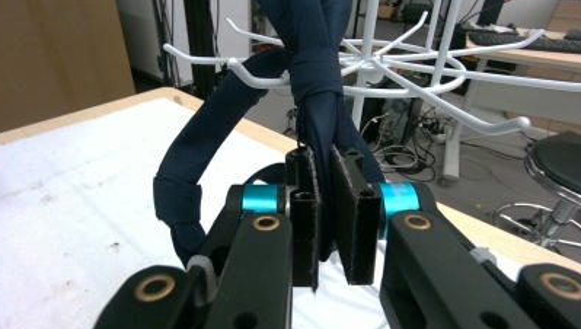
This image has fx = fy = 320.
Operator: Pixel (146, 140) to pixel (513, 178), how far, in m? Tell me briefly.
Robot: I get 1.83 m.
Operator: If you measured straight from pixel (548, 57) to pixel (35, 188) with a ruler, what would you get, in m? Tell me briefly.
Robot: Roughly 1.46 m in a straight line.
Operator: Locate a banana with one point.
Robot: I don't see a banana.
